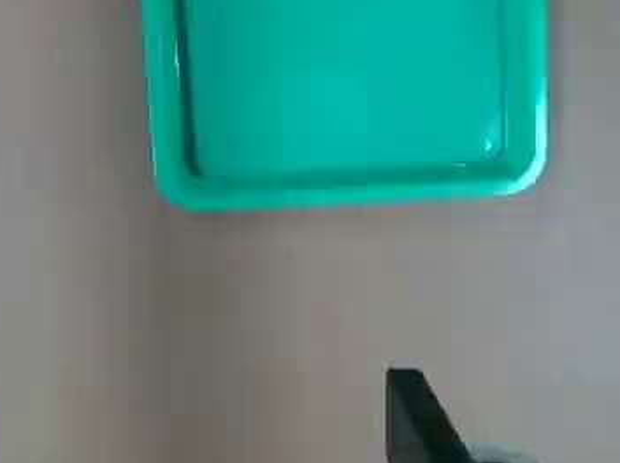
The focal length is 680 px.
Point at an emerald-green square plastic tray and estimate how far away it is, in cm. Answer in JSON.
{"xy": [345, 35], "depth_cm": 59.4}
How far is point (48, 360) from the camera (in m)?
0.639
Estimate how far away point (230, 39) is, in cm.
59.9
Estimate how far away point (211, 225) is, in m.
0.617
